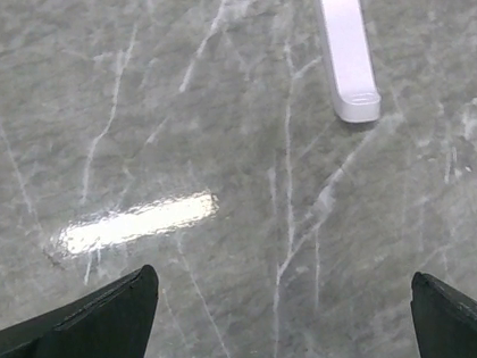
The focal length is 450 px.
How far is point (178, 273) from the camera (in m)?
0.312
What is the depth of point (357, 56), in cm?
32.4
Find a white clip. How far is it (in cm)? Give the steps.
Position in the image: (356, 99)
Opposite edges: (321, 40), (364, 31)
Size in pixels = √((364 − 321)² + (40 − 31)²) = 44 px
Physical size ≈ 3.3 cm
Depth = focal length × physical size / size in pixels = 450 × 3.3 / 44 = 33.8 cm
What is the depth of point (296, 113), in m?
0.334
